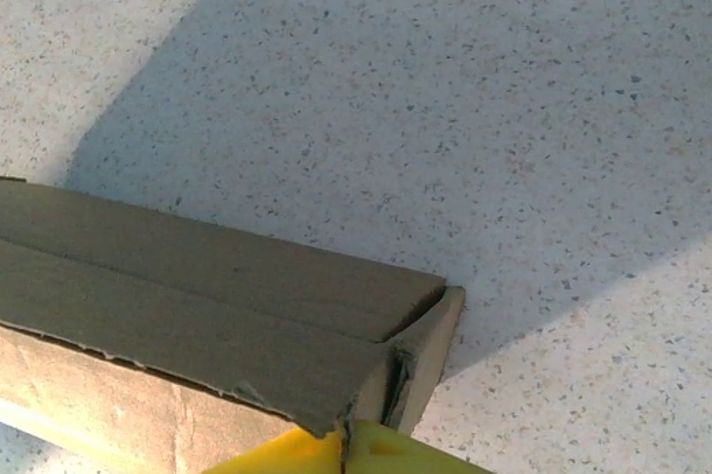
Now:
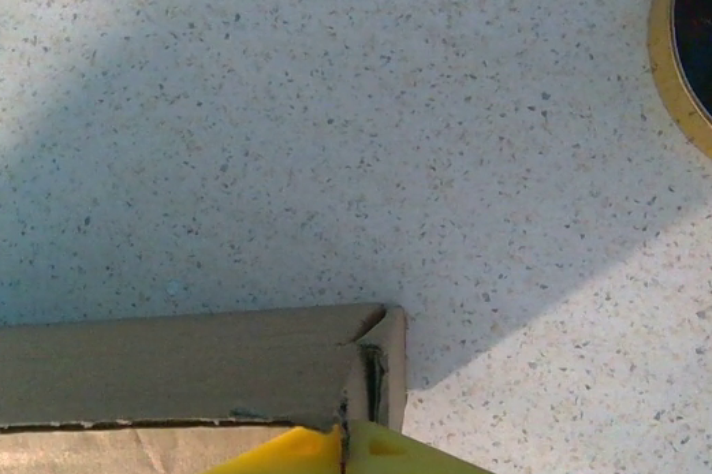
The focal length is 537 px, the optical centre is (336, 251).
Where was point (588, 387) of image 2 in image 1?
[681, 386]
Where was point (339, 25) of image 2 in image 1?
[423, 17]
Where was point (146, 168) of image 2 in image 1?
[235, 153]
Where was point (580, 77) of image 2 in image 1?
[674, 59]
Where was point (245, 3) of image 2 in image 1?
[334, 0]
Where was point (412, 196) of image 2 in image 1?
[490, 180]
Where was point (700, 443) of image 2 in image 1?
out of view
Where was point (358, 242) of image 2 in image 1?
[433, 225]
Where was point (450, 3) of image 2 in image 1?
out of view
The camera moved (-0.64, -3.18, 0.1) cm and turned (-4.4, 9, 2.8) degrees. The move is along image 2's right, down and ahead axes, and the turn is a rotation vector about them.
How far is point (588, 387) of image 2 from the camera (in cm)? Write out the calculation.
Match in image 1: (681, 386)
Lens distortion: small
Corrected for the turn = (681, 386) rotated by (4.4, -9, -2.8) degrees = (573, 320)
Shift in y = 320 - 387 = -67 px
Pixels from centre = 320 - 251 = 69 px
Depth = (focal length * move down - pixels from centre * move ahead) / shift = (537 * (-3.18) - 69 * 0.1) / (-67) = (-1707.66 - 6.9) / (-67) = -1714.56 / (-67) = 25.6 cm
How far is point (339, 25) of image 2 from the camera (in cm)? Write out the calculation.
Match in image 1: (423, 17)
Lens distortion: small
Corrected for the turn = (423, 17) rotated by (4.4, -9, -2.8) degrees = (327, -33)
Shift in y = -33 - 25 = -58 px
Pixels from centre = -33 - 251 = -284 px
Depth = (focal length * move down - pixels from centre * move ahead) / shift = (537 * (-3.18) - (-284) * 0.1) / (-58) = (-1707.66 - (-28.4)) / (-58) = -1679.26 / (-58) = 29.0 cm
